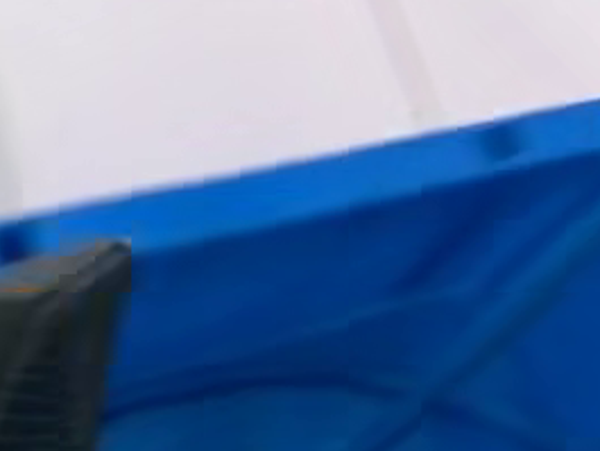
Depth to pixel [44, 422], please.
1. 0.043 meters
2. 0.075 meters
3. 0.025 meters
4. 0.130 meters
2. 0.075 meters
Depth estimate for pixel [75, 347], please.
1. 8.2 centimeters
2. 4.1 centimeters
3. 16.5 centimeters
1. 8.2 centimeters
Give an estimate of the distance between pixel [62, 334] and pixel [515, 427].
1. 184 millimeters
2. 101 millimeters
1. 184 millimeters
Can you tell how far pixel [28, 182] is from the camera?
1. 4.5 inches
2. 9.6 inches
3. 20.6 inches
2. 9.6 inches
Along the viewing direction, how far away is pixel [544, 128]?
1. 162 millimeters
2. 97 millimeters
1. 162 millimeters
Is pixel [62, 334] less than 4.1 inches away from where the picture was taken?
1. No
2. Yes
2. Yes
